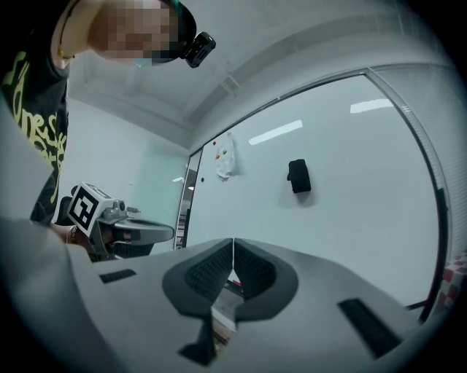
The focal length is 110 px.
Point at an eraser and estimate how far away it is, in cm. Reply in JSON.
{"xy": [298, 176], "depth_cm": 32.0}
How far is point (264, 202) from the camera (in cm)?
39.3
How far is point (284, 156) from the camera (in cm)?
40.4
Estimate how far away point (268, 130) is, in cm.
51.2
